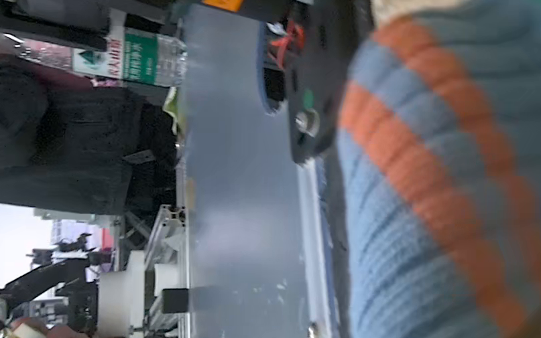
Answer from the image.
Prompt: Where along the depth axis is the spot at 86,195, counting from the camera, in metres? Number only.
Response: 1.52

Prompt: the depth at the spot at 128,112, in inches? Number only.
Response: 61

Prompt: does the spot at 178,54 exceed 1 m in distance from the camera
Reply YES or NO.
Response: NO

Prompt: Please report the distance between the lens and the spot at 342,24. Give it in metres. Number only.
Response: 0.21

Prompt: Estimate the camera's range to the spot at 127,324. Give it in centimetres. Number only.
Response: 87

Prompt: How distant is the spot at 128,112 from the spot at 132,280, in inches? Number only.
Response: 30

